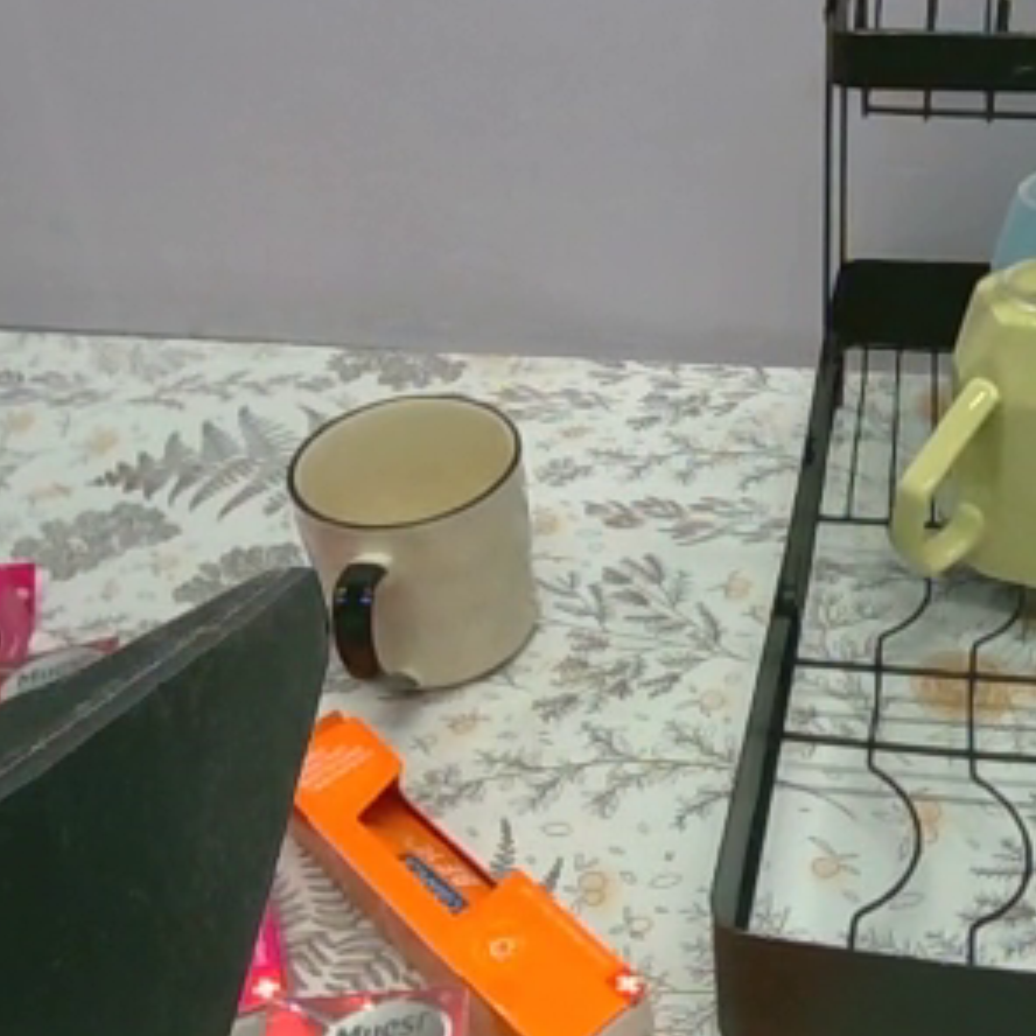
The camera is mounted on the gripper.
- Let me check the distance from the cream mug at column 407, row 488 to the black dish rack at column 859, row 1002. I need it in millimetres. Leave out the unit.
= 278
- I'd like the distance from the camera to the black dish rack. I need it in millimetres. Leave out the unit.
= 367
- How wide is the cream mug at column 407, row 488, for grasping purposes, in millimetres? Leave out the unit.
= 83
